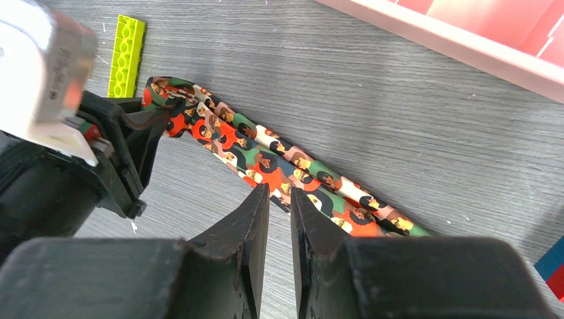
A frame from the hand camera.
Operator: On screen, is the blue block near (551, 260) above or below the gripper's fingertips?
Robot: below
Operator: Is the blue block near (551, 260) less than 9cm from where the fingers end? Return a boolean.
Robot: false
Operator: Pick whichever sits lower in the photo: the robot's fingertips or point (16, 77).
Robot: the robot's fingertips
